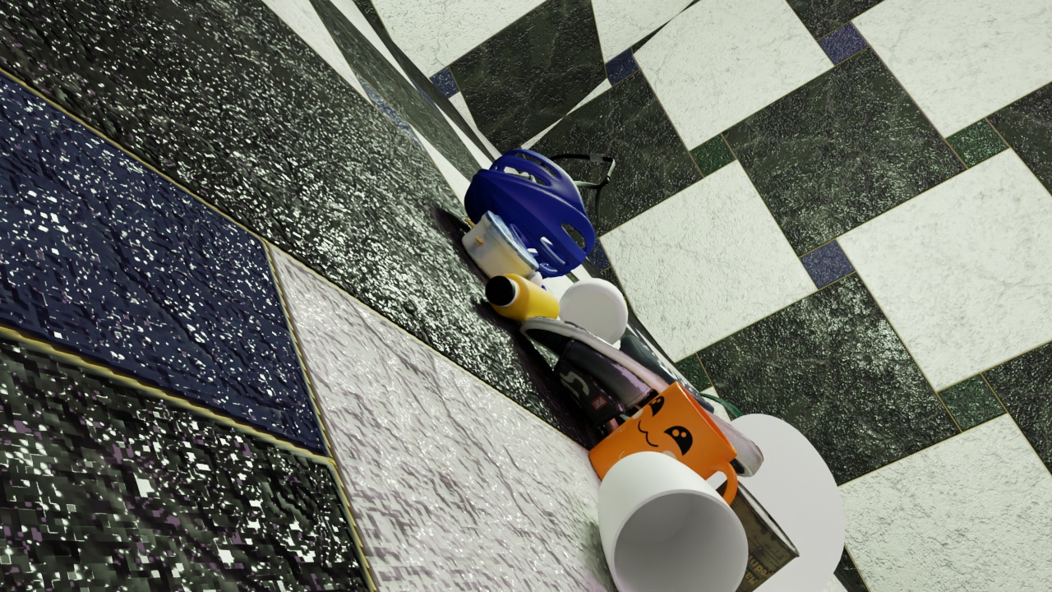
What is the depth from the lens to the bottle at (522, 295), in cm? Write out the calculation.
Opposite edges: (485, 285), (558, 314)
Real size across the view: about 8.1 cm
Size in pixels = sqrt((558 - 485)^2 + (314 - 285)^2) = 79 px
Focal length: about 750 px
Distance from the camera = focal length * real size / size in pixels = 750 * 8.1 / 79 = 76.9 cm
